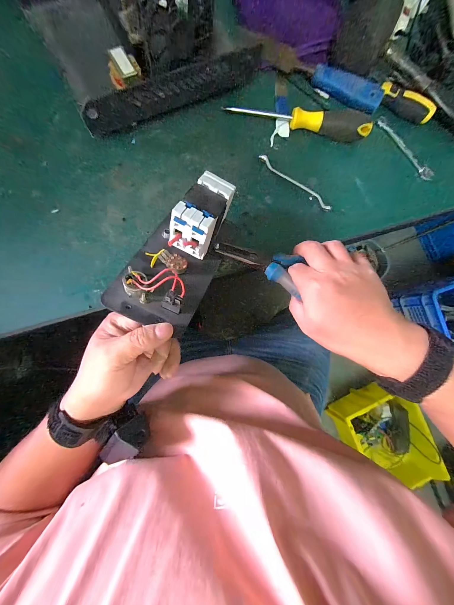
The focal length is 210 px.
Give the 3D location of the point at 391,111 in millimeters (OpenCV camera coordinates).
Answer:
(249, -291, 324)

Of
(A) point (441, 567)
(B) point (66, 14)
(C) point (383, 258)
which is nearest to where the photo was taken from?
(A) point (441, 567)

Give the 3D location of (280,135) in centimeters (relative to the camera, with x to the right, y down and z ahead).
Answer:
(7.7, -23.9, 30.6)

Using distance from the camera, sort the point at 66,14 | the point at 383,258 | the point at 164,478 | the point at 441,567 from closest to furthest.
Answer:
the point at 441,567
the point at 164,478
the point at 66,14
the point at 383,258

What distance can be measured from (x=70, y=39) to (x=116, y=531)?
1.790 ft

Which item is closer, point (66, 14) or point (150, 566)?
point (150, 566)

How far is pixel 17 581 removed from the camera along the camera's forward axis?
0.15m

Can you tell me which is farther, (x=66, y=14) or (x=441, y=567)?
(x=66, y=14)

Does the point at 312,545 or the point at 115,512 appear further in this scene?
the point at 115,512

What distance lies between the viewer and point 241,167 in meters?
0.29

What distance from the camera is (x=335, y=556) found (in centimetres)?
14.4

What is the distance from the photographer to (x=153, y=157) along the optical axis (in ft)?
0.92

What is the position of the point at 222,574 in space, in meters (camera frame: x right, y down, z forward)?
(-0.003, 0.175, 0.137)

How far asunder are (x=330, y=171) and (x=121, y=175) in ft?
0.96

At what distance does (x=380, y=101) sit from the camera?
1.020 ft

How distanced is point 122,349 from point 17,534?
0.594 feet

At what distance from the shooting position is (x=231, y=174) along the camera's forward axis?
0.29 m

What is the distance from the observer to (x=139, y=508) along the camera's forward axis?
175mm

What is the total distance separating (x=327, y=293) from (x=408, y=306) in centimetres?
107.7

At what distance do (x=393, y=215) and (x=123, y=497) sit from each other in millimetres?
466

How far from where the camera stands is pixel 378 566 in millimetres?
140

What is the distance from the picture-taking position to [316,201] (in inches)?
11.86

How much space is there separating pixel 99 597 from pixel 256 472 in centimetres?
12.1
